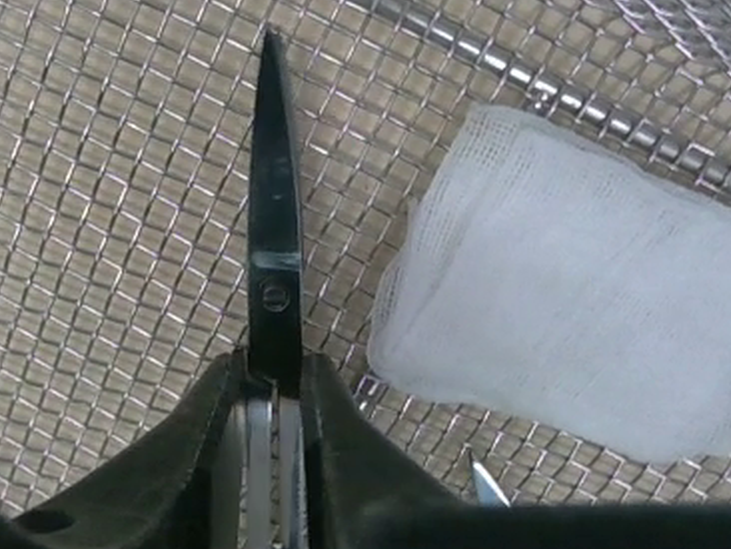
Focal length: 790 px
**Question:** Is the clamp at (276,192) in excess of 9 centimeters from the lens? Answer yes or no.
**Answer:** Yes.

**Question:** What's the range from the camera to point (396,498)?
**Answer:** The camera is 8.0 centimeters from point (396,498).

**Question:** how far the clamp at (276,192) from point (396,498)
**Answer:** Estimated: 7.0 centimeters.

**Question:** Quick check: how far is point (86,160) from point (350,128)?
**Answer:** ~4.8 centimeters

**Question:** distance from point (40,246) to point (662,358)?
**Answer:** Roughly 11.7 centimeters in a straight line.

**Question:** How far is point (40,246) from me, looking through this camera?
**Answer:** Point (40,246) sits about 14.2 centimeters away.

